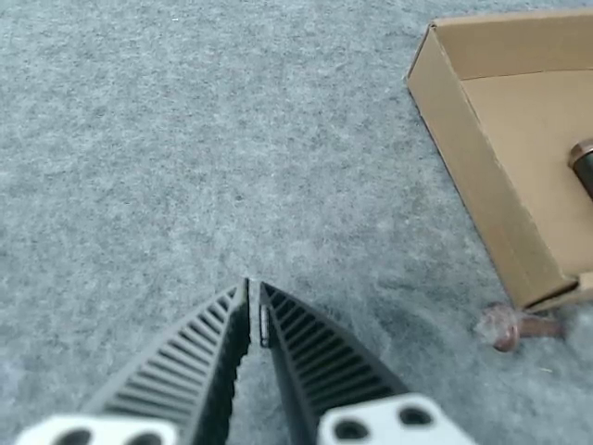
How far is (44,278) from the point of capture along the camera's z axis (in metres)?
0.178

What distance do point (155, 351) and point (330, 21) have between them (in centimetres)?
23.1

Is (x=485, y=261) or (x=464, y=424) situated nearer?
(x=464, y=424)

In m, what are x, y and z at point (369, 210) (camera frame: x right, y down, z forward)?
(0.035, -0.007, 0.197)

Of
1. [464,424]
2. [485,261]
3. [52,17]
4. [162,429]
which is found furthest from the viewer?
[52,17]

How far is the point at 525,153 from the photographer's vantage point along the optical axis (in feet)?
0.703

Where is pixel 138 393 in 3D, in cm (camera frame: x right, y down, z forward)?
(-3.0, 3.2, 8.0)

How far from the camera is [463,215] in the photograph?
0.197 m

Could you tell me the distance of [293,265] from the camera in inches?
7.20

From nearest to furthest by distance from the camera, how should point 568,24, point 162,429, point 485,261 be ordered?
point 162,429
point 485,261
point 568,24

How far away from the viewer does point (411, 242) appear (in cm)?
18.9

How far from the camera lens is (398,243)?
189 millimetres

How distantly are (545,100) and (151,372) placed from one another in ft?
0.796

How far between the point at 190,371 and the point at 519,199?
14.2cm

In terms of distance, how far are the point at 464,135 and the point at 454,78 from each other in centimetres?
2.8

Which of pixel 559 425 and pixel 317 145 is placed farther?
pixel 317 145

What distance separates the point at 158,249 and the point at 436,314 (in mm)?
123

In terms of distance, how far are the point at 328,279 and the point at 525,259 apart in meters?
0.079

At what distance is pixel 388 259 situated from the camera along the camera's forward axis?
0.608 feet

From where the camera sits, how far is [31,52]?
9.49 inches

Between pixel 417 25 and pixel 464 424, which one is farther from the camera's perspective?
pixel 417 25

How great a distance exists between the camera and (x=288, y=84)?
0.233 meters

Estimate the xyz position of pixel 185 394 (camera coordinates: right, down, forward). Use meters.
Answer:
(-0.021, 0.032, 0.080)
